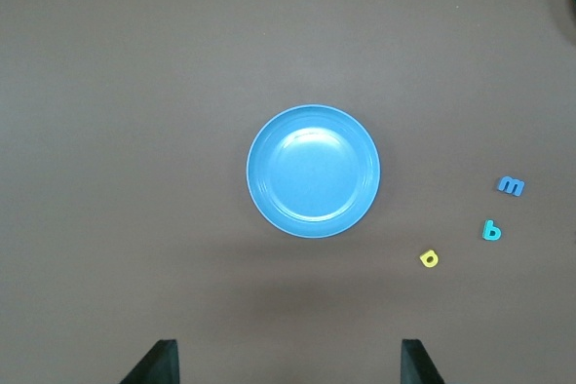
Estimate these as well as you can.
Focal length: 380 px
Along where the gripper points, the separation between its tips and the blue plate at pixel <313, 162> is 16.5 inches.
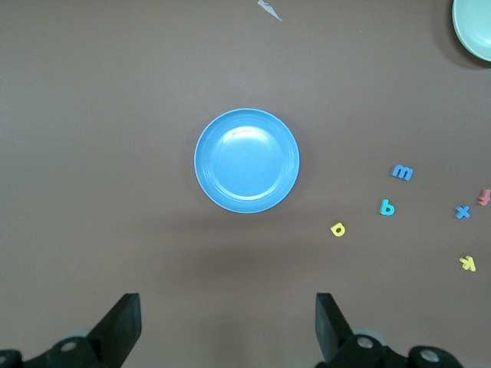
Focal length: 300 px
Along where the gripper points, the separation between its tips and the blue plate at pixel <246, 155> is 16.5 inches.
